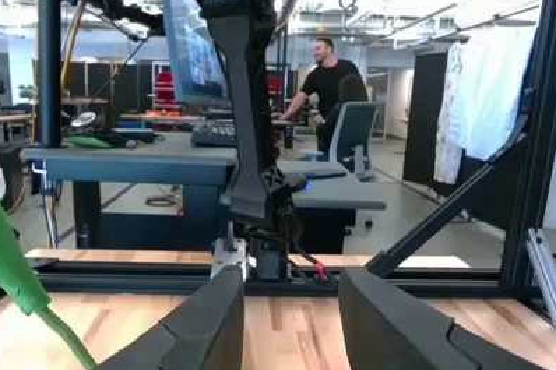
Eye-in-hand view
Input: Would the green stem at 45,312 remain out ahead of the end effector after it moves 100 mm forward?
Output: no
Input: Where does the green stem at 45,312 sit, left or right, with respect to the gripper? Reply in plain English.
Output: To bring the tool in line with the green stem at 45,312, nudge it left.
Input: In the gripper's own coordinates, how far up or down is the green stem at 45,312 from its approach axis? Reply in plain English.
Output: In the tool frame, the up-or-down offset from the tool line to the green stem at 45,312 is 37 mm down.
